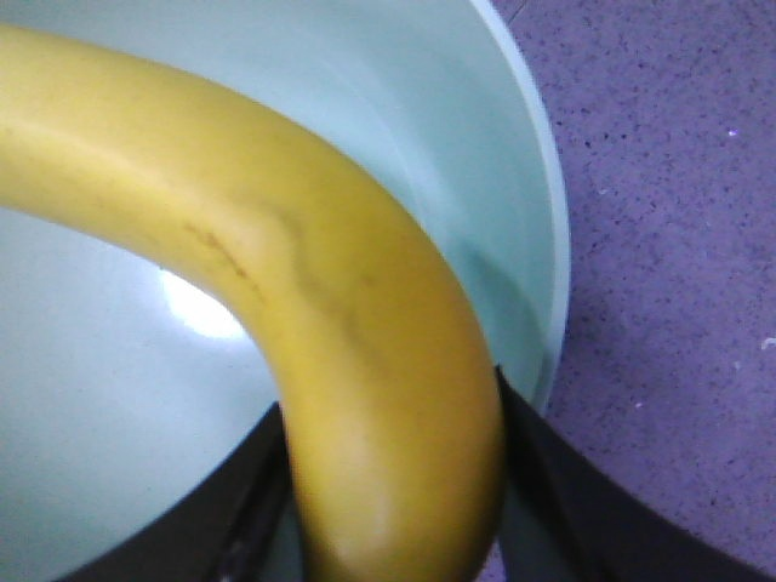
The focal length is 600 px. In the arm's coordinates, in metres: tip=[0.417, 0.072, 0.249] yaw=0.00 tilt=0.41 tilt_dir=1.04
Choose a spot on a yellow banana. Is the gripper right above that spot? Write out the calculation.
Yellow banana: pixel (127, 150)
Where the gripper would land: (399, 440)
Error right in the image ≈ -0.045 m
Error up in the image ≈ 0.052 m
Image right, in the arm's axes = (cos(yaw), sin(yaw)) = (cos(0.00), sin(0.00)) = (1.000, 0.000)
Image up, in the arm's axes = (-sin(yaw), cos(yaw)) = (0.000, 1.000)
Move = error right * image right + error up * image up = -0.045 * (1.000, 0.000) + 0.052 * (0.000, 1.000) = (-0.045, 0.052) m
Target = tip + move = (0.417, 0.072) + (-0.045, 0.052) = (0.372, 0.124) m
Length of the move = sqrt((-0.045)^2 + 0.052^2) = 0.069 m
Lined up (within 0.02 m)? 0.069 >= 0.02, so no
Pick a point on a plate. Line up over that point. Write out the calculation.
Plate: pixel (133, 384)
Where the gripper would land: (399, 440)
Error right in the image ≈ -0.070 m
Error up in the image ≈ -0.004 m
Image right, in the arm's axes = (cos(yaw), sin(yaw)) = (cos(0.00), sin(0.00)) = (1.000, 0.000)
Image up, in the arm's axes = (-sin(yaw), cos(yaw)) = (0.000, 1.000)
Move = error right * image right + error up * image up = -0.070 * (1.000, 0.000) + (-0.004) * (0.000, 1.000) = (-0.070, -0.004) m
Target = tip + move = (0.417, 0.072) + (-0.070, -0.004) = (0.347, 0.068) m
Length of the move = sqrt((-0.070)^2 + (-0.004)^2) = 0.070 m
Lined up already (within 0.02 m)? 0.070 >= 0.02, so no
